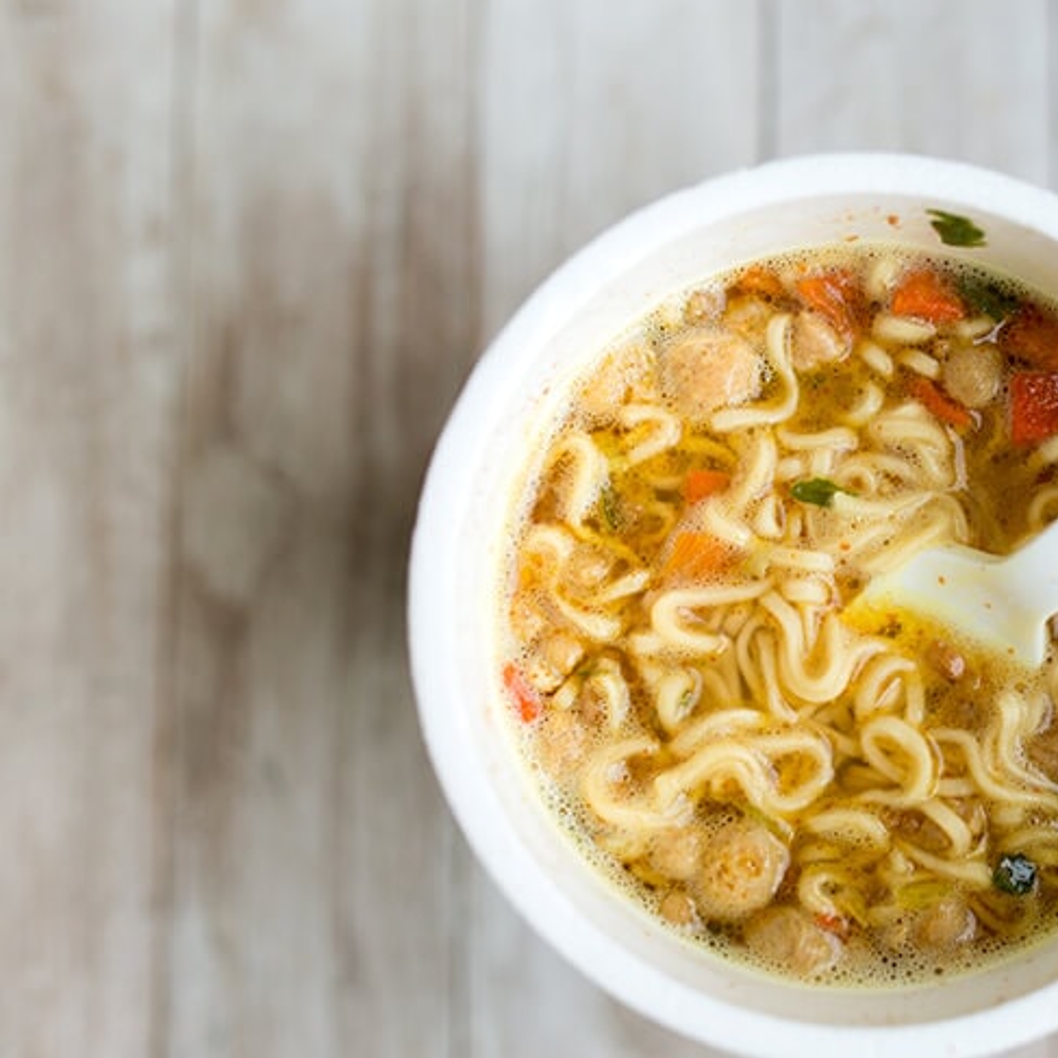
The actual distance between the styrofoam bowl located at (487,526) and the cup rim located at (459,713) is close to 2.4 cm.
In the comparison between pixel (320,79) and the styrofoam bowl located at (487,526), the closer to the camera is the styrofoam bowl located at (487,526).
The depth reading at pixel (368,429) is 36.2 cm.
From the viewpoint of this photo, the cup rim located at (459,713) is 30.2 cm away.
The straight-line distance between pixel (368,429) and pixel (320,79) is 4.7 cm.
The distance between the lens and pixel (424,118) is 36.5 cm.
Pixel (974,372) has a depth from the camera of 32.9 cm.
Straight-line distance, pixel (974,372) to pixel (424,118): 8.8 cm.
